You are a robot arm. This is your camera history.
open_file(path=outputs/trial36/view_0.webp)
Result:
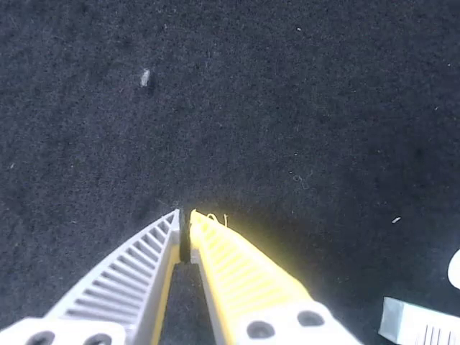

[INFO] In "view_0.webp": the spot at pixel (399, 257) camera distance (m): 0.16
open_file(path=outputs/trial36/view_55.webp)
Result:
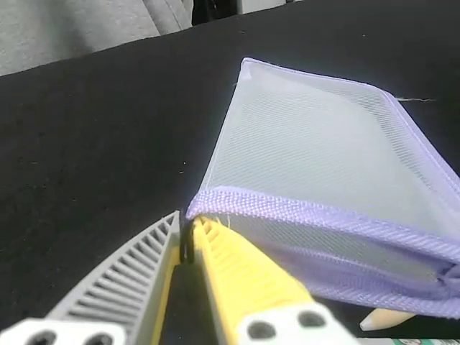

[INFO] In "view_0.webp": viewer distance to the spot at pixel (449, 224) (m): 0.16
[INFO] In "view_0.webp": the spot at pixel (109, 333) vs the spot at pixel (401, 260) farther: spot at pixel (401, 260)
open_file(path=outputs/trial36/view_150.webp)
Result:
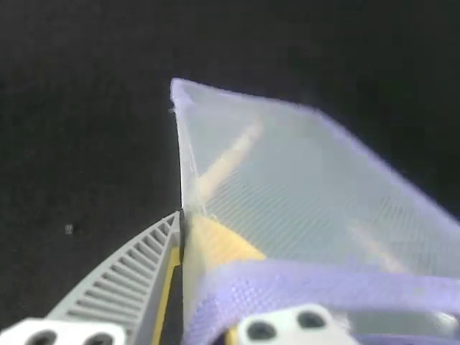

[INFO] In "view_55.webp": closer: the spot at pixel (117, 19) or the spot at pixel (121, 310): spot at pixel (121, 310)
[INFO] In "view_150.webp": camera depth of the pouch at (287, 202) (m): 0.18
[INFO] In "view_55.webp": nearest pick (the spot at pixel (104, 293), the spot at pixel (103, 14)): spot at pixel (104, 293)
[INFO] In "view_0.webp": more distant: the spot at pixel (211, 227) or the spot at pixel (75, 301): spot at pixel (211, 227)
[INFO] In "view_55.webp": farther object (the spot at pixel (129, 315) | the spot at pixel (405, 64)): spot at pixel (405, 64)
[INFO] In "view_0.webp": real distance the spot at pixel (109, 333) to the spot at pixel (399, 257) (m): 0.15
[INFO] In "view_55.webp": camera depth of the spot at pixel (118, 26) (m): 0.56
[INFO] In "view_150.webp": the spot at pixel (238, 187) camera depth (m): 0.17
